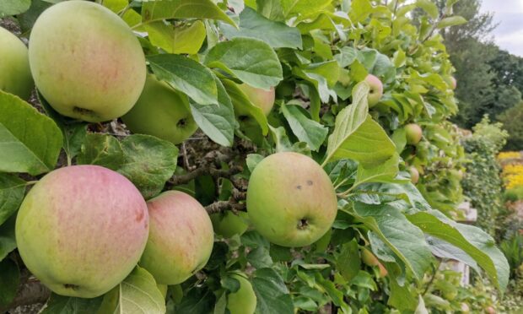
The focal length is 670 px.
How wide is the apple at (83, 230), for grasping purposes?
A. 309 millimetres
B. 126 millimetres
C. 197 millimetres
D. 80 millimetres
D
What's the depth of the green leaf at (466, 243) in this frame?
A. 513 millimetres
B. 261 millimetres
A
Give the 3D distance separating the apple at (83, 230) and the green leaf at (466, 243).
A. 288 millimetres
B. 186 millimetres
A
